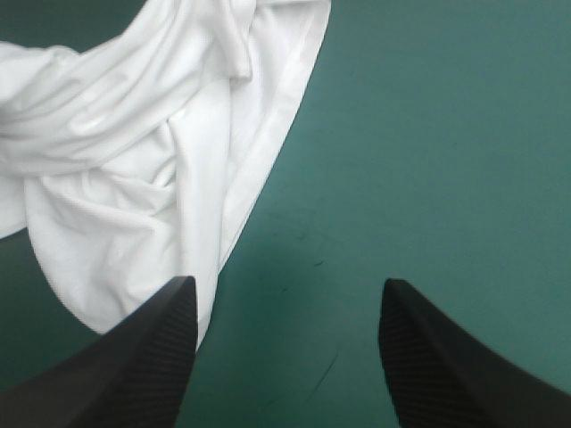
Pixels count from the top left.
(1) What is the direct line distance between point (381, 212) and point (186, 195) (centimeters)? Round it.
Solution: 14 centimeters
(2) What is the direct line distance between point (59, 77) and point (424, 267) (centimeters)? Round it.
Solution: 30 centimeters
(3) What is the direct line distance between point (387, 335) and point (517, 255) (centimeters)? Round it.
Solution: 26 centimeters
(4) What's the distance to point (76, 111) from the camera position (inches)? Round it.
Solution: 13 inches
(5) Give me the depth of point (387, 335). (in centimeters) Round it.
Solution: 11 centimeters
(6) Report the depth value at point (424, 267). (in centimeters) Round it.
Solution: 33 centimeters
